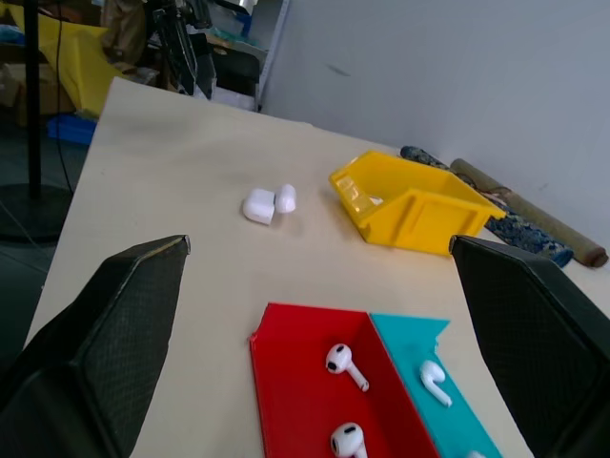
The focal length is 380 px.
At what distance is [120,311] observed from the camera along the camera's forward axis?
2.51 inches

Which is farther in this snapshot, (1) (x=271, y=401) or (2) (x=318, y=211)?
(2) (x=318, y=211)

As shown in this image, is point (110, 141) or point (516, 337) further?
point (110, 141)

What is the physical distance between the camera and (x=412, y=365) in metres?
0.281

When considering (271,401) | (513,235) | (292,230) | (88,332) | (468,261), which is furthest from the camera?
(513,235)

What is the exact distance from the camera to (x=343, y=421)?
0.223 metres

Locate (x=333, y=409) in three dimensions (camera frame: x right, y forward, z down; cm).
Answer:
(1.9, 22.8, 11.0)

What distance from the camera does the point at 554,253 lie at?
0.569m

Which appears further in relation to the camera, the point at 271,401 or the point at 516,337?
the point at 271,401

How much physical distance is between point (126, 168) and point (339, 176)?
0.840 ft

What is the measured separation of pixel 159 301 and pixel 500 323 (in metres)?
0.071

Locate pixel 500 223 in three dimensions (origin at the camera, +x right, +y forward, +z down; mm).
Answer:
(335, 637, -6)

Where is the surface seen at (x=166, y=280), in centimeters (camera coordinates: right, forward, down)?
(-3.1, 8.6, 1.2)

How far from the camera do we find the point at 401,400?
8.73 inches

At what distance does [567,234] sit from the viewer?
0.679 m

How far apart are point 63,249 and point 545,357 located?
0.297 meters

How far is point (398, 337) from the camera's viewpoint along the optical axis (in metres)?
0.283

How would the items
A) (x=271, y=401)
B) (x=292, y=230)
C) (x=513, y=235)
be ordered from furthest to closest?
(x=513, y=235)
(x=292, y=230)
(x=271, y=401)

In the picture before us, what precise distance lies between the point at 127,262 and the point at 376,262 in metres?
0.358

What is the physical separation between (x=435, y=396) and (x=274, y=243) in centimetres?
19.1

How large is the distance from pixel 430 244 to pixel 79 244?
37.2cm

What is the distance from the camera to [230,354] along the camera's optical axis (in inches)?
9.39

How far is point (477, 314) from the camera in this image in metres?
0.089
